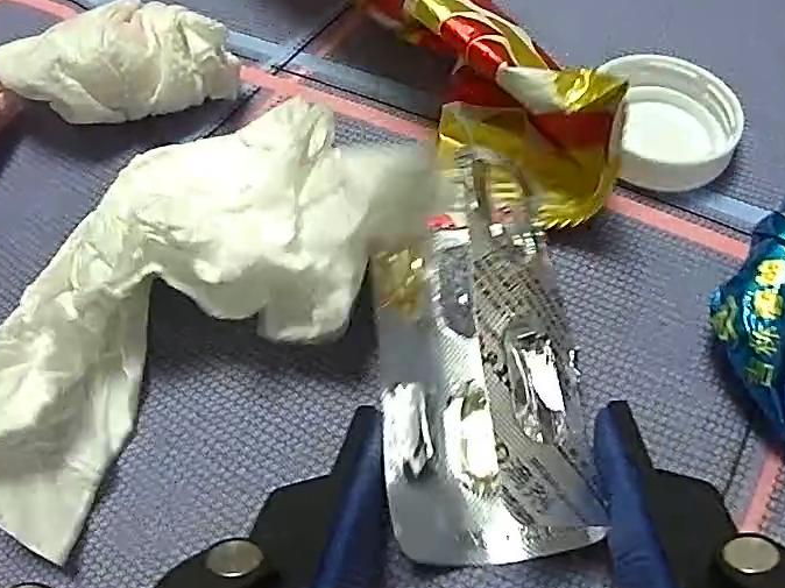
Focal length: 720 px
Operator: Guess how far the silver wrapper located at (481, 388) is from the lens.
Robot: about 4.7 inches
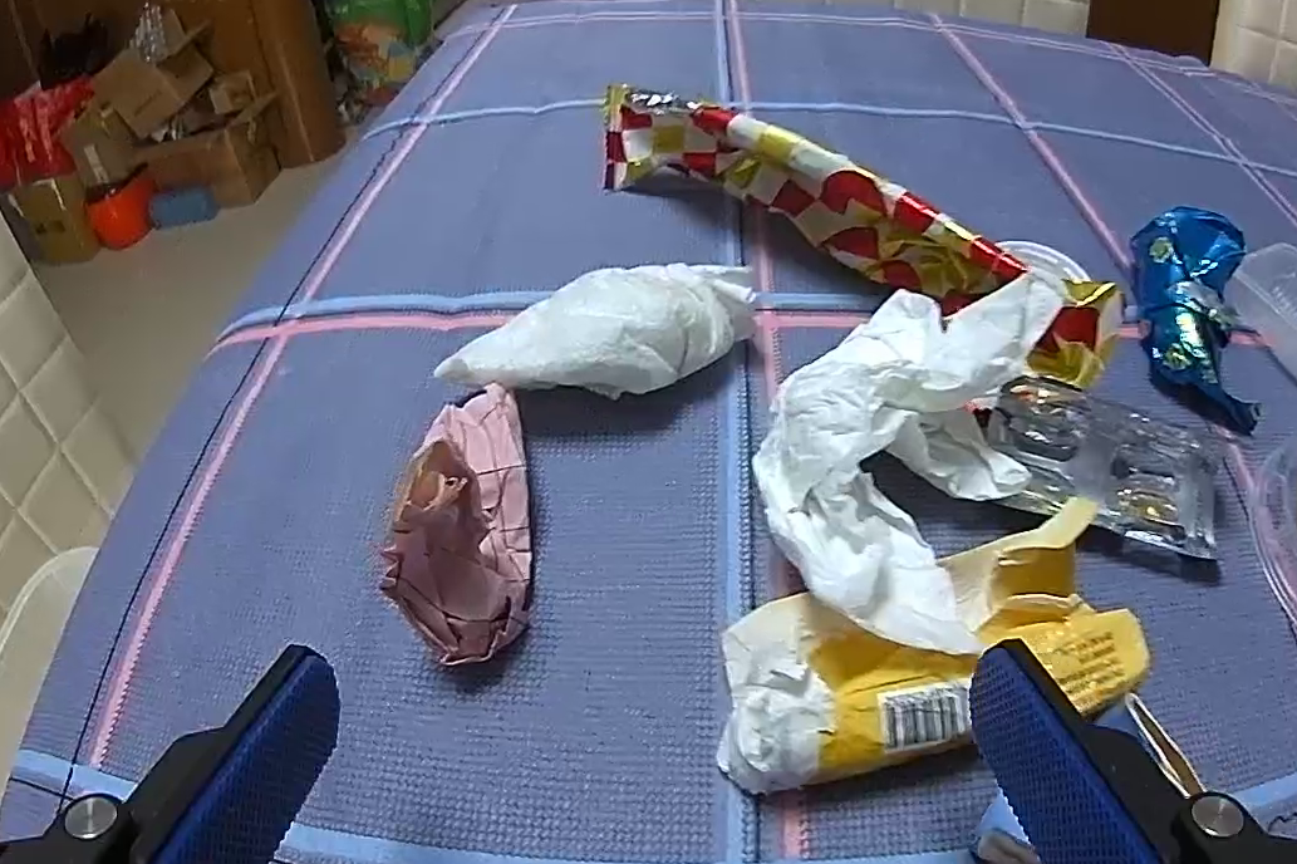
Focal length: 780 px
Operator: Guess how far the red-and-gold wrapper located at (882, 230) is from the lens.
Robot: about 8.6 inches
